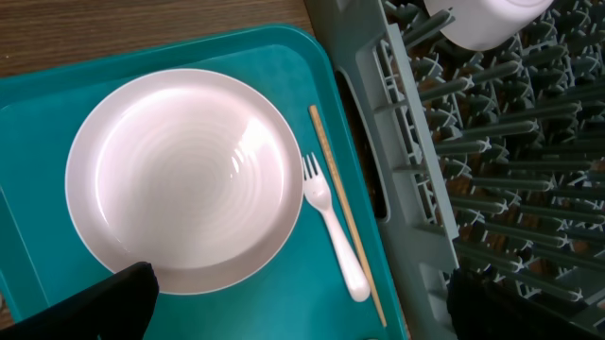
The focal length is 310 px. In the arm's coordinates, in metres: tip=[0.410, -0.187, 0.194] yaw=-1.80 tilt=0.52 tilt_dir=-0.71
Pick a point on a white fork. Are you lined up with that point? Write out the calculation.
White fork: at (318, 195)
Spot straight below the gripper: (247, 208)
Error right in the image ≈ 0.065 m
Error up in the image ≈ 0.012 m
Image right, in the arm's axes = (cos(yaw), sin(yaw)) = (cos(-1.80), sin(-1.80)) = (-0.227, -0.974)
Image up, in the arm's axes = (-sin(yaw), cos(yaw)) = (0.974, -0.227)
Move = error right × image right + error up × image up = 0.065 × (-0.227, -0.974) + 0.012 × (0.974, -0.227) = (-0.003, -0.066) m
Goal = tip + move = (0.410, -0.187) + (-0.003, -0.066) = (0.407, -0.253) m
Distance to move = √((-0.003)² + (-0.066)²) = 0.066 m
Lined up (within 0.02 m)? 0.066 ≥ 0.02, so no
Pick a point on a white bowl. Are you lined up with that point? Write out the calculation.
White bowl: at (183, 173)
Spot straight below the gripper: (247, 208)
Error right in the image ≈ -0.055 m
Error up in the image ≈ 0.031 m
Image right, in the arm's axes = (cos(yaw), sin(yaw)) = (cos(-1.80), sin(-1.80)) = (-0.227, -0.974)
Image up, in the arm's axes = (-sin(yaw), cos(yaw)) = (0.974, -0.227)
Move = error right × image right + error up × image up = -0.055 × (-0.227, -0.974) + 0.031 × (0.974, -0.227) = (0.043, 0.047) m
Goal = tip + move = (0.410, -0.187) + (0.043, 0.047) = (0.453, -0.140) m
Distance to move = √(0.043² + 0.047²) = 0.064 m
Lined up (within 0.02 m)? 0.064 ≥ 0.02, so no
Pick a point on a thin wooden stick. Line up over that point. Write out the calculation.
Thin wooden stick: at (316, 117)
Spot straight below the gripper: (247, 208)
Error right in the image ≈ 0.063 m
Error up in the image ≈ 0.086 m
Image right, in the arm's axes = (cos(yaw), sin(yaw)) = (cos(-1.80), sin(-1.80)) = (-0.227, -0.974)
Image up, in the arm's axes = (-sin(yaw), cos(yaw)) = (0.974, -0.227)
Move = error right × image right + error up × image up = 0.063 × (-0.227, -0.974) + 0.086 × (0.974, -0.227) = (0.069, -0.081) m
Goal = tip + move = (0.410, -0.187) + (0.069, -0.081) = (0.479, -0.268) m
Distance to move = √(0.069² + (-0.081)²) = 0.106 m
Lined up to begin with (within 0.02 m)? 0.106 ≥ 0.02, so no
